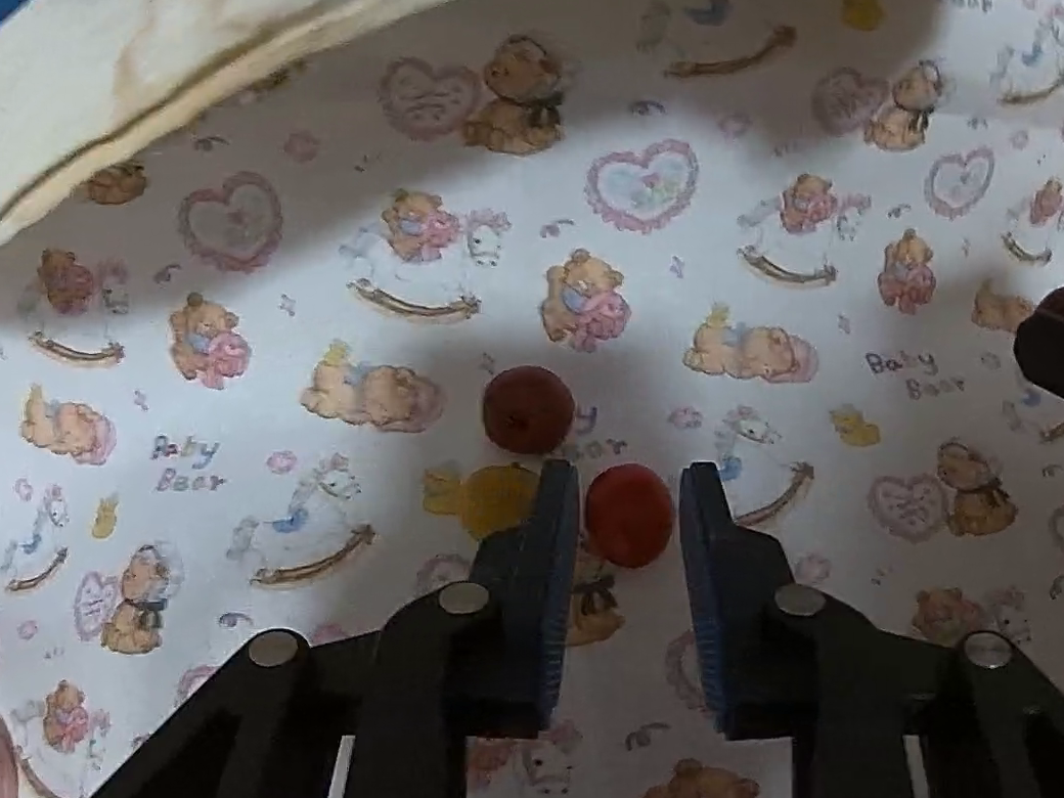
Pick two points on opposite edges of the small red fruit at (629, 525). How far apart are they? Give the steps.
Physical size ≈ 2.8 cm
Edge pixels: (629, 463), (629, 569)
Size in the image = 569 − 463 = 106 px
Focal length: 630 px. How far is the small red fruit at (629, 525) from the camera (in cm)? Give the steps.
Distance = focal length × physical size / size in the image = 630 × 2.8 / 106 = 16.6 cm
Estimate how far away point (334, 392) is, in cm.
19.4
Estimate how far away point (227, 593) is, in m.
0.141
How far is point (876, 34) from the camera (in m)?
0.172
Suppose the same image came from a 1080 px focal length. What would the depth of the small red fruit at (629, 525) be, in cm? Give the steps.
Distance = focal length × physical size / size in the image = 1080 × 2.8 / 106 = 28.5 cm
